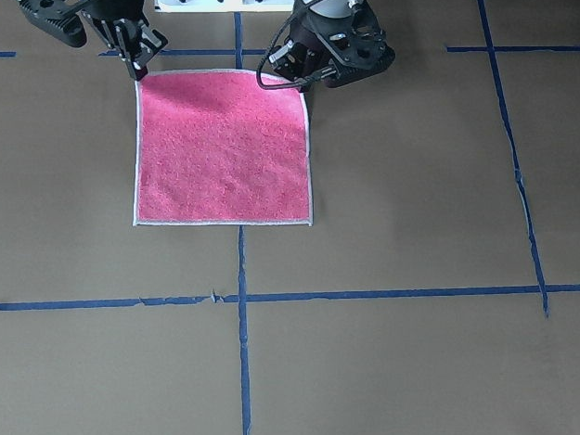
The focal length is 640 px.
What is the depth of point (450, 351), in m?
0.817
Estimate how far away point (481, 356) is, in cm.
81.4
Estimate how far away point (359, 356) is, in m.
0.810
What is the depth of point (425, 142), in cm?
94.3
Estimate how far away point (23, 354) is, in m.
0.791
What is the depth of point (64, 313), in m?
0.816
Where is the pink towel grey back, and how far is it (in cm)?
(213, 146), 92.3 cm
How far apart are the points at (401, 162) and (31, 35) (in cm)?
60.0
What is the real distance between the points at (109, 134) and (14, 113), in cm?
14.3
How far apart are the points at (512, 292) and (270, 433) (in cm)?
36.8
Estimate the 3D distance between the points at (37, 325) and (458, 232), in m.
0.569
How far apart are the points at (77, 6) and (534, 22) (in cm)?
73.1
